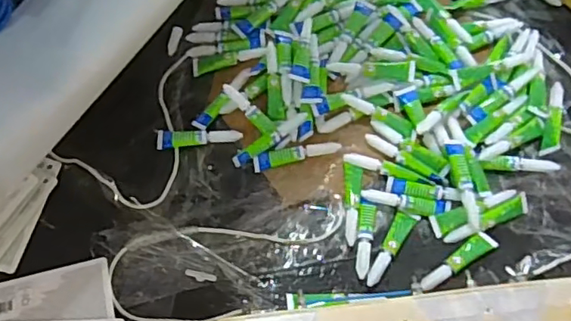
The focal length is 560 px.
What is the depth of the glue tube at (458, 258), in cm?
48.5
